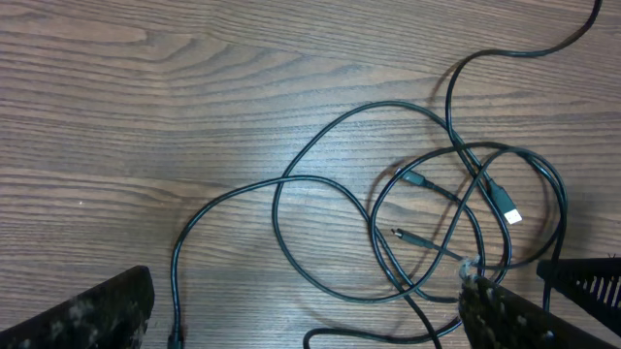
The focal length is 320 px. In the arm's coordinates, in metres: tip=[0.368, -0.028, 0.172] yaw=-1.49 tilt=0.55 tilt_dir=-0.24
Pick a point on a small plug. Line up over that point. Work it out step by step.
Small plug: pixel (501, 198)
Going straight down, the gripper lands at: (270, 226)
Gap right in the picture ≈ 0.220 m
Gap up in the picture ≈ 0.025 m
Picture right, in the arm's axes = (cos(yaw), sin(yaw)) = (cos(-1.49), sin(-1.49)) = (0.081, -0.997)
Picture up, in the arm's axes = (-sin(yaw), cos(yaw)) = (0.997, 0.081)
Move = gap right * picture right + gap up * picture up = 0.220 * (0.081, -0.997) + 0.025 * (0.997, 0.081) = (0.043, -0.217) m
New position = tip + move = (0.368, -0.028) + (0.043, -0.217) = (0.411, -0.245) m
Distance to move = sqrt(0.043^2 + (-0.217)^2) = 0.221 m
Already lined up (within 0.02 m)? 0.221 >= 0.02, so no
